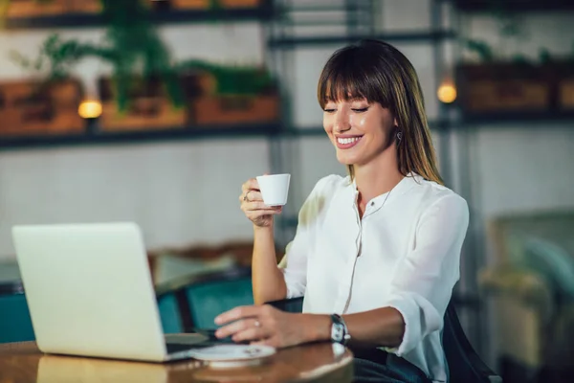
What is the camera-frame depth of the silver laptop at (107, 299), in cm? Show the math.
Edges: (34, 335), (202, 337)
Real size parallel to the image plane ~ 25.0 cm
Apparent size = sqrt((202 - 34)**2 + (337 - 335)**2) = 168 px
Focal length ~ 920 px
Distance from the camera = focal length * real size / apparent size = 920 * 25.0 / 168 = 136.9 cm
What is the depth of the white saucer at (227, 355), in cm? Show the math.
Edges: (190, 353), (275, 353)
Real size parallel to the image plane ~ 12.5 cm
Apparent size = 275 - 190 = 85 px
Distance from the camera = focal length * real size / apparent size = 920 * 12.5 / 85 = 135.3 cm
